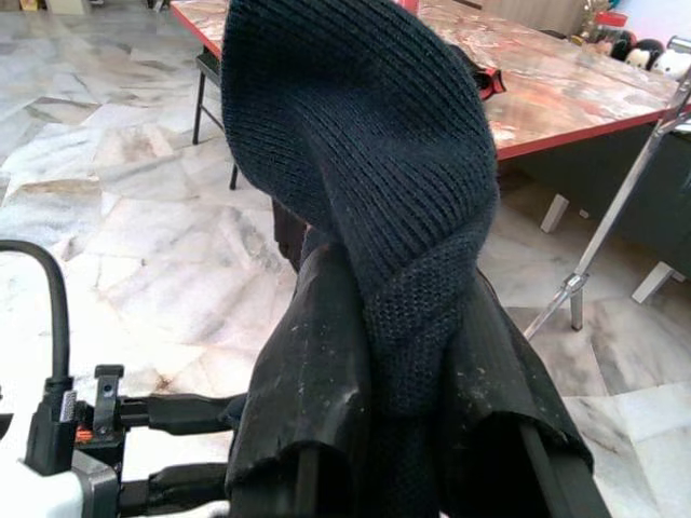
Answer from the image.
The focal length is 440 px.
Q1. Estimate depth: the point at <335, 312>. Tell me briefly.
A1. Maybe 6.2 cm.

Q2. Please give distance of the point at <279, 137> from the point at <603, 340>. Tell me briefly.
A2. ~133.5 cm

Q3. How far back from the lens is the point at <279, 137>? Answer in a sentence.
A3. I'd estimate 8.0 cm.

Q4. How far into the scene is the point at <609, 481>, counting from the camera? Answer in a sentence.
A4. The depth is 91.2 cm.

